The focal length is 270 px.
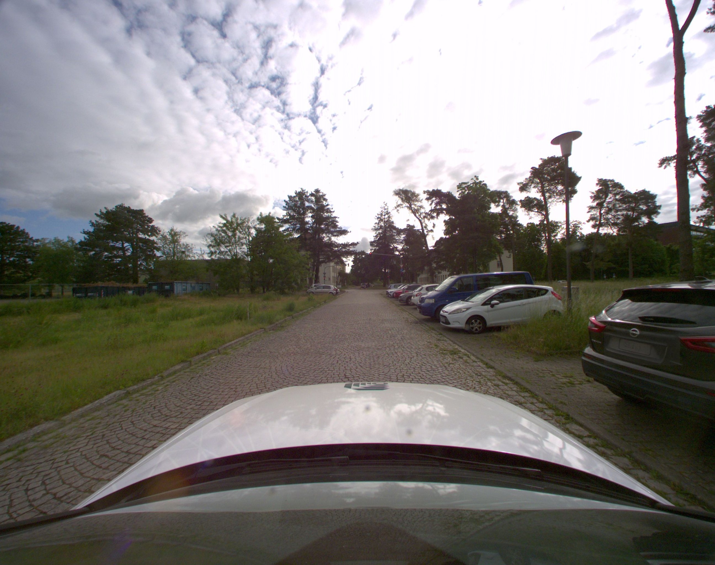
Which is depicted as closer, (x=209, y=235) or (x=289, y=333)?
(x=289, y=333)

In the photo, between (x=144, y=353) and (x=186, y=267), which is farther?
(x=186, y=267)

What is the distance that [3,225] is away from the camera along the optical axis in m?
59.8

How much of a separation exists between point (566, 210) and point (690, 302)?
4.90 metres

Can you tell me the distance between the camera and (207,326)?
29.5 ft

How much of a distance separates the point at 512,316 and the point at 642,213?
60791mm

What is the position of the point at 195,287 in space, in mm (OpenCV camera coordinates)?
(-18175, 702, 29120)

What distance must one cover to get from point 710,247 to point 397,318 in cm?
10745

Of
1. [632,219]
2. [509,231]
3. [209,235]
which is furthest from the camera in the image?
[509,231]

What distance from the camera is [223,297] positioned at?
2939 centimetres

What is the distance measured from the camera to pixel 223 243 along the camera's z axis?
99.5 feet

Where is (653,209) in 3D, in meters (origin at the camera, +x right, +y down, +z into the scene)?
(49.17, -11.96, 45.24)

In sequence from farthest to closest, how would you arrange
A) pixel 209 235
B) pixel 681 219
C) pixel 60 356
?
pixel 209 235, pixel 681 219, pixel 60 356

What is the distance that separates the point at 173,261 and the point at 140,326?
191ft

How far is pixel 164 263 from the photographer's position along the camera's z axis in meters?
57.0

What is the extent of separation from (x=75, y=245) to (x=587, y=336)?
278 ft

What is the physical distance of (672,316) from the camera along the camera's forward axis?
2.56 m

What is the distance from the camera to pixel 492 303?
8386 mm

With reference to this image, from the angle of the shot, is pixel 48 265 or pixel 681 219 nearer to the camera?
pixel 681 219

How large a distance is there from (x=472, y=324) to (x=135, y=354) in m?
8.67

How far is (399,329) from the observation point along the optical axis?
9180 millimetres

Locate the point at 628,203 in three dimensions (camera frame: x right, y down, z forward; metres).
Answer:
(48.94, -14.08, 49.20)

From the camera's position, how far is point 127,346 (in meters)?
6.77
